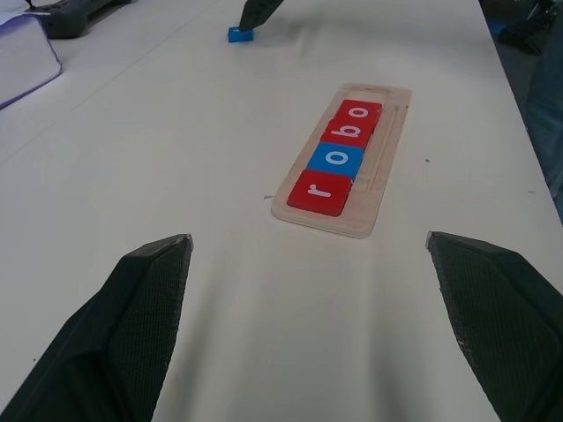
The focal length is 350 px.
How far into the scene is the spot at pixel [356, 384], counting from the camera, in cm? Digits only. 16.3
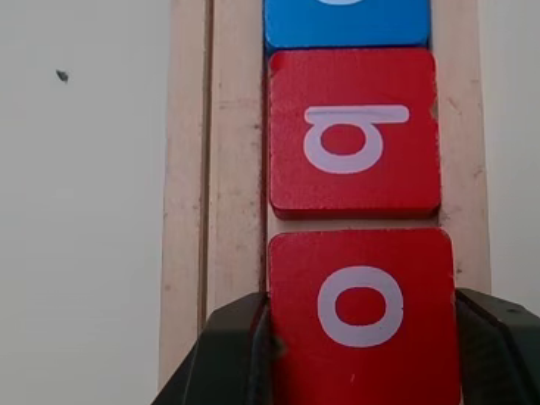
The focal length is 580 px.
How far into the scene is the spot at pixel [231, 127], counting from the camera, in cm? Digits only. 11.0
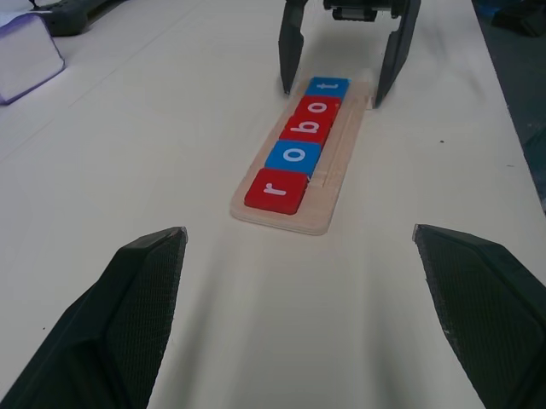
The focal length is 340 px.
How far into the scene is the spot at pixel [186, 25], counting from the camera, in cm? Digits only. 51.2
